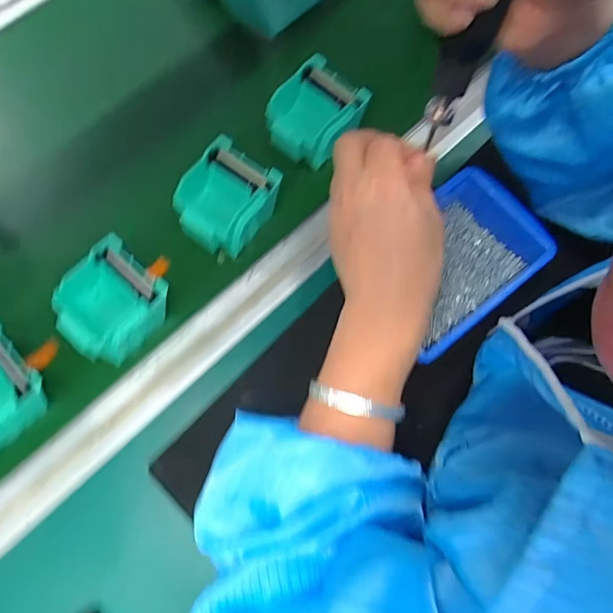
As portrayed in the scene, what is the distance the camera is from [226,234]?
15.93 inches

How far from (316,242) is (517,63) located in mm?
200

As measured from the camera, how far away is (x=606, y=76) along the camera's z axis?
263mm

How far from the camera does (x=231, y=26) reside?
1.583 ft

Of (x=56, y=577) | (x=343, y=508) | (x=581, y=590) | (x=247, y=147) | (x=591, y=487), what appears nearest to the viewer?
(x=581, y=590)

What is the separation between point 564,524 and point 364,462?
12.6cm

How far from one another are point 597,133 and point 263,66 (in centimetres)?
35.0

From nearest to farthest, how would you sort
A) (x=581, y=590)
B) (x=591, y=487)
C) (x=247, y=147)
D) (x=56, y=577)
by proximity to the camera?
1. (x=581, y=590)
2. (x=591, y=487)
3. (x=56, y=577)
4. (x=247, y=147)

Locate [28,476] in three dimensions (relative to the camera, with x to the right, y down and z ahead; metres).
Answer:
(-0.218, 0.133, 0.358)

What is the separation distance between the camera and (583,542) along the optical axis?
0.456ft

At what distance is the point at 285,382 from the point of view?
410mm

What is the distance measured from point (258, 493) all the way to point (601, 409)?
0.176 meters

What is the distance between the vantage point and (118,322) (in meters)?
0.368

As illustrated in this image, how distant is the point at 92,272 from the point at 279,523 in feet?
0.829

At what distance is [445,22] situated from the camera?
0.235 m

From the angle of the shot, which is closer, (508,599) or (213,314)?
(508,599)

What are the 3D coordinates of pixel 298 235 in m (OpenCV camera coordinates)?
(-0.008, -0.065, 0.419)

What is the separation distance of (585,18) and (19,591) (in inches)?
20.53

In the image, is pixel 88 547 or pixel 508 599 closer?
pixel 508 599

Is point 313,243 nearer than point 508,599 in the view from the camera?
No

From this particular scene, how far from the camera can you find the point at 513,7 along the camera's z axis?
24.0 cm

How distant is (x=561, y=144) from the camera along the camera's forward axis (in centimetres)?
30.2

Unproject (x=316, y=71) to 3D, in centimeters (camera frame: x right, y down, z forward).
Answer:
(0.9, -22.5, 44.2)
